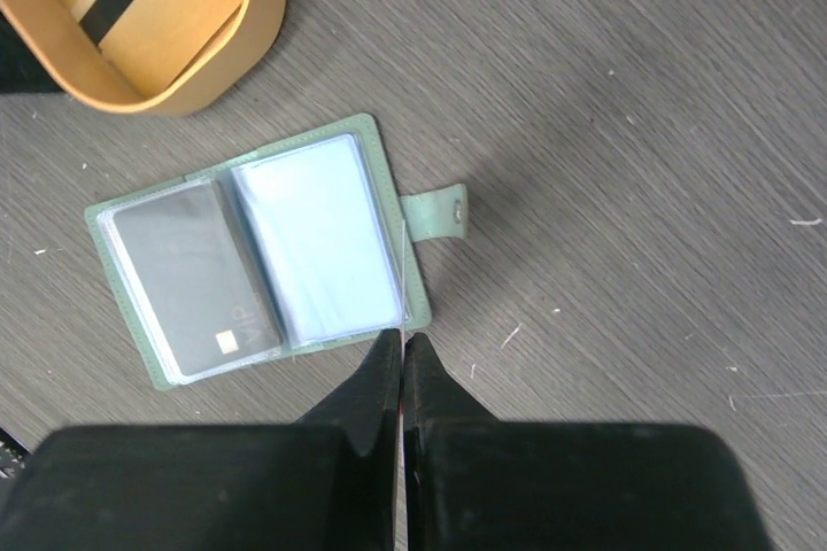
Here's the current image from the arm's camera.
Sanity check: how long is the dark grey card really?

It comes to about 85 mm.

35 mm wide hole, the dark grey card pass or not

No

Can you tell how far the dark grey card is from the camera?

The depth is 233 mm.

